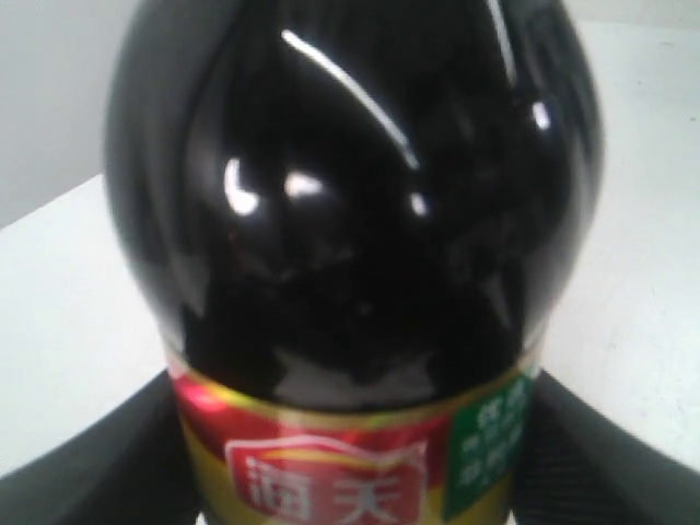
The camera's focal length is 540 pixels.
is point (26, 224) closer than 8 inches to the camera
(Y/N) -> N.
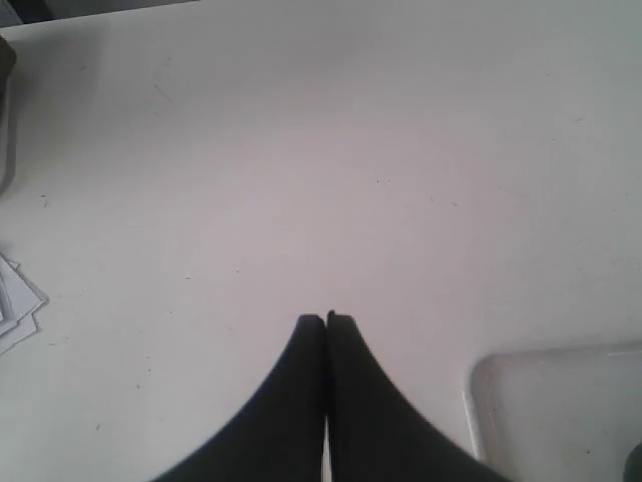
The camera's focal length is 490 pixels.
is point (319, 70) closer than 40 inches to the camera
(Y/N) -> Y.
